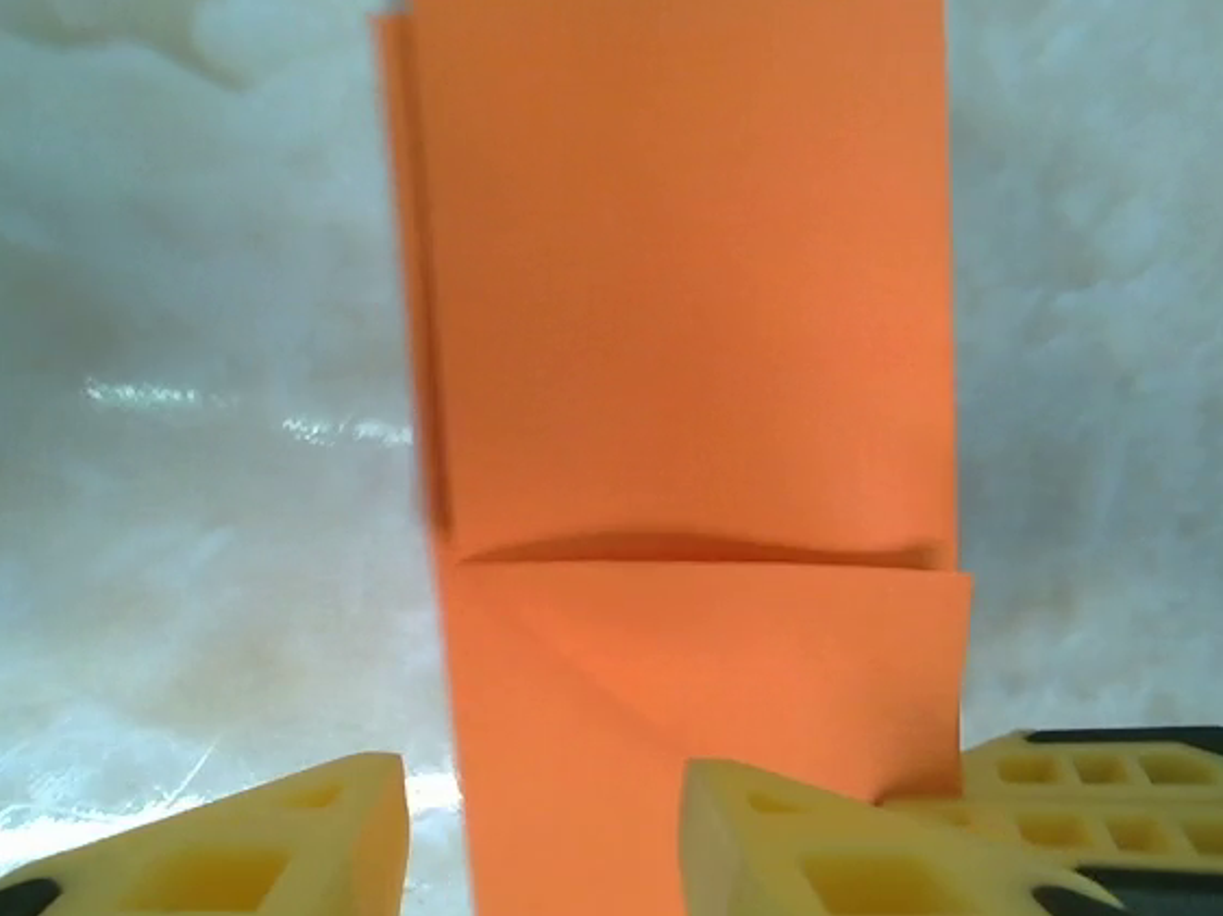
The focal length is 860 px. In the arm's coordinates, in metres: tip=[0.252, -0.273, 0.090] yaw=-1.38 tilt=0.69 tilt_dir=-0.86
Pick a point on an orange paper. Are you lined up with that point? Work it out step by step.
Orange paper: pixel (671, 172)
Spot straight below the gripper: (300, 625)
Error right in the picture ≈ 0.061 m
Error up in the picture ≈ 0.082 m
Picture right, in the arm's axes = (cos(yaw), sin(yaw)) = (cos(-1.38), sin(-1.38)) = (0.190, -0.982)
Picture up, in the arm's axes = (-sin(yaw), cos(yaw)) = (0.982, 0.190)
Move = error right × picture right + error up × picture up = 0.061 × (0.190, -0.982) + 0.082 × (0.982, 0.190) = (0.092, -0.044) m
New position = tip + move = (0.252, -0.273) + (0.092, -0.044) = (0.344, -0.317) m
Distance to move = √(0.092² + (-0.044)²) = 0.102 m
Lined up (within 0.02 m)? 0.102 ≥ 0.02, so no
